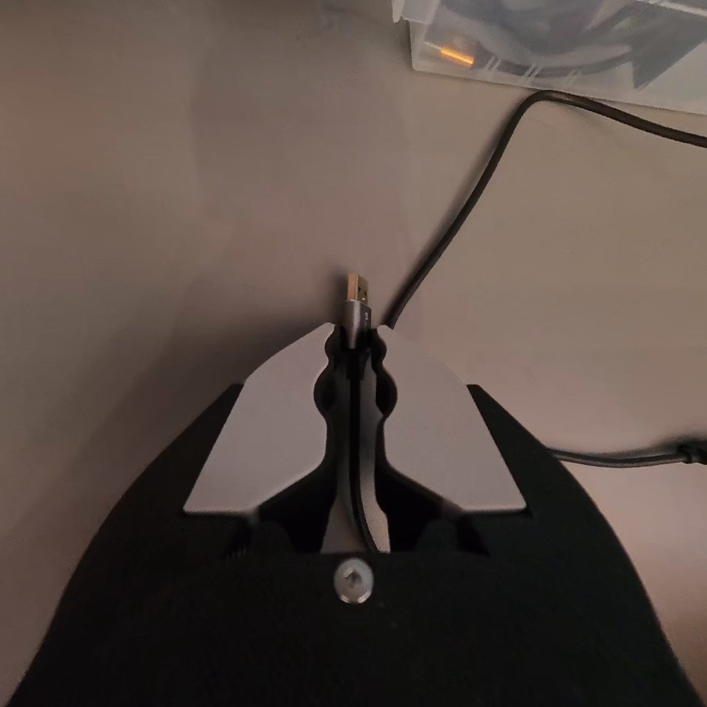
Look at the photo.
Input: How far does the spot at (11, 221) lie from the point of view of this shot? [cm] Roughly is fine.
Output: 13cm
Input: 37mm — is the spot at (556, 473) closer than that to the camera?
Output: no
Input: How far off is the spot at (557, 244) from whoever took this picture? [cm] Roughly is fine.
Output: 17cm
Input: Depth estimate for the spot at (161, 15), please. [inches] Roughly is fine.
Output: 6in
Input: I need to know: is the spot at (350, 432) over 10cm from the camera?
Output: yes
